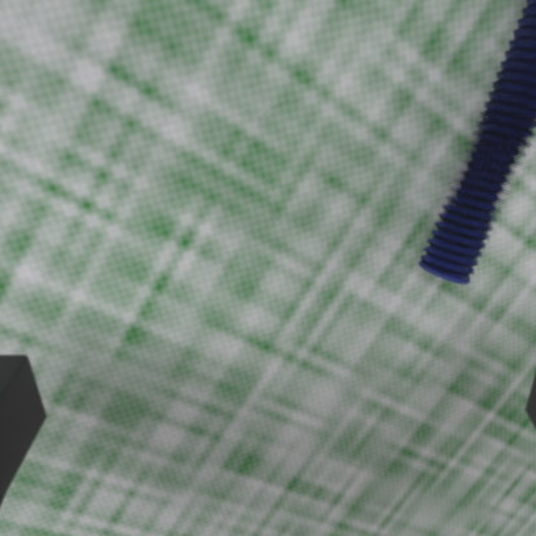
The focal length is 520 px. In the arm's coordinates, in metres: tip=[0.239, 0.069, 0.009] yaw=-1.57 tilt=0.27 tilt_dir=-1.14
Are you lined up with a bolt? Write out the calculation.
Bolt: at (519, 101)
Going straight down, the gripper lands at: (242, 287)
Error right in the image ~ 0.070 m
Error up in the image ~ 0.050 m
Image right, in the arm's axes = (cos(yaw), sin(yaw)) = (cos(-1.57), sin(-1.57)) = (0.001, -1.000)
Image up, in the arm's axes = (-sin(yaw), cos(yaw)) = (1.000, 0.001)
Move = error right * image right + error up * image up = 0.070 * (0.001, -1.000) + 0.050 * (1.000, 0.001) = (0.050, -0.070) m
Goal = tip + move = (0.239, 0.069) + (0.050, -0.070) = (0.289, -0.001) m
Distance to move = sqrt(0.050**2 + (-0.070)**2) = 0.086 m
Lined up (within 0.02 m)? 0.086 >= 0.02, so no
